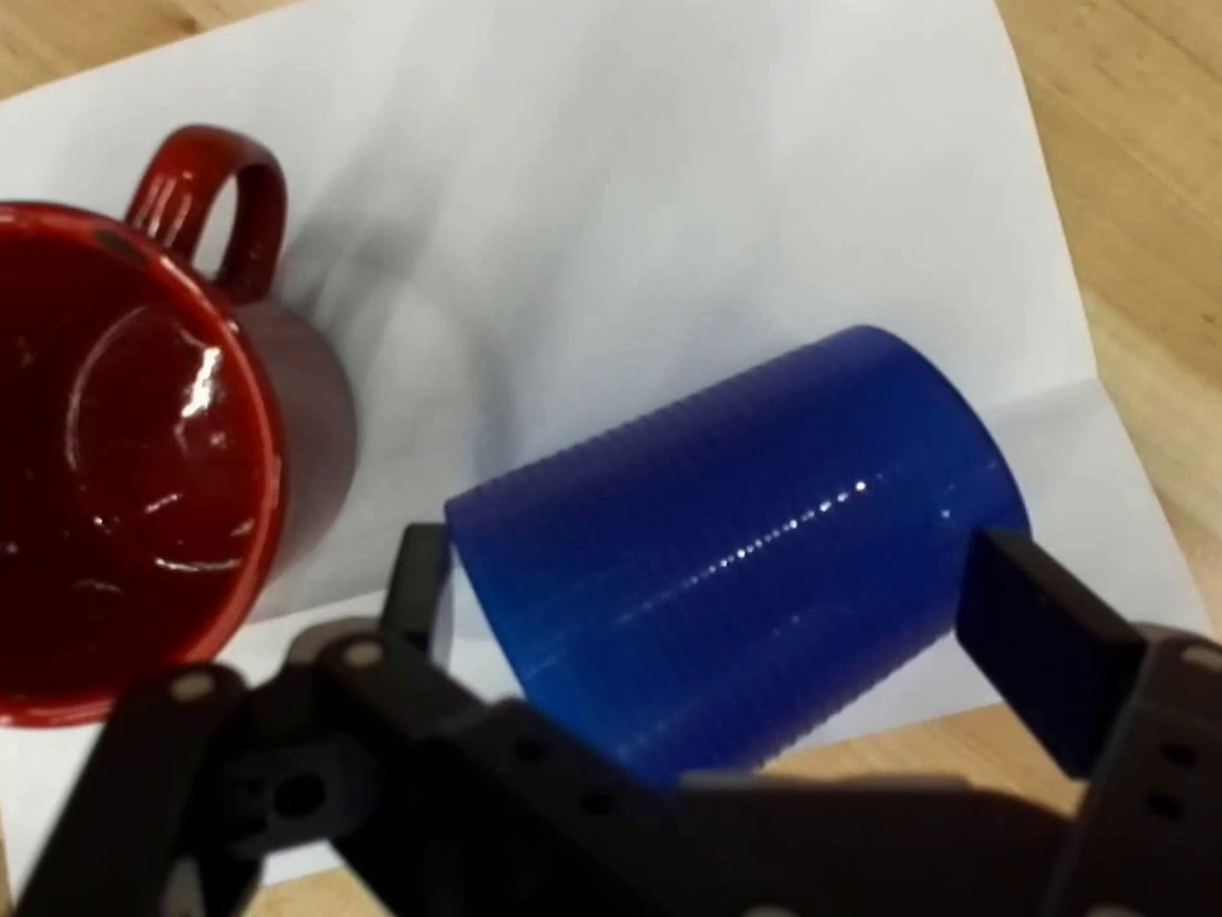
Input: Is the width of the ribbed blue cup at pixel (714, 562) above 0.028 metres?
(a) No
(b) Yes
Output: (b)
